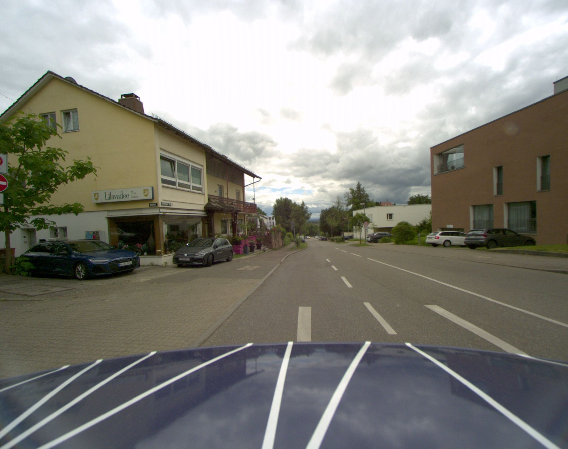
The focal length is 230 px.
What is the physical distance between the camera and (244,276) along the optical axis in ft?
30.2

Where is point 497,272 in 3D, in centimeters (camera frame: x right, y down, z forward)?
(825, 185, 855)

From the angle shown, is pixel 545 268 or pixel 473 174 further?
pixel 473 174

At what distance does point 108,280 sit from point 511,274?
15.1 meters

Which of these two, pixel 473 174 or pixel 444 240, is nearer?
pixel 444 240

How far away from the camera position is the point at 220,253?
1252 centimetres

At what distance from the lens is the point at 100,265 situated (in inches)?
329

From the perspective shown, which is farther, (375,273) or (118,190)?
(118,190)

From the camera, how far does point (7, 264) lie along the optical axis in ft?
28.3

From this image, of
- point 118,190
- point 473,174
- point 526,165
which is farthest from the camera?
point 473,174

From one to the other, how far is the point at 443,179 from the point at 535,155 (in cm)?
863

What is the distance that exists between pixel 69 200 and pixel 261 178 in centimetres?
1632

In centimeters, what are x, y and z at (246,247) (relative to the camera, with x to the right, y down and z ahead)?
(-319, 202, 1971)

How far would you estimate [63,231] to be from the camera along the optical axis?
12853 millimetres

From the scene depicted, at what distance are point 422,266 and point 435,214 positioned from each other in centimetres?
1995

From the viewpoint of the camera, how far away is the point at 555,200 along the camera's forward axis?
15575 millimetres

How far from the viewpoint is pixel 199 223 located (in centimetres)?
1512

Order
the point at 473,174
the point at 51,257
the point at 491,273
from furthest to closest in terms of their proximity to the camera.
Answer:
the point at 473,174
the point at 51,257
the point at 491,273

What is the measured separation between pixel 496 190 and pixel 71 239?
3113cm

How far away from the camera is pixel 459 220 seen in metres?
23.4

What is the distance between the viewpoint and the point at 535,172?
16689 mm

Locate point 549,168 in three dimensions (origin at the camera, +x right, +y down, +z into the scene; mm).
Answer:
(19469, -4062, 16210)

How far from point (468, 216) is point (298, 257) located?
724 inches
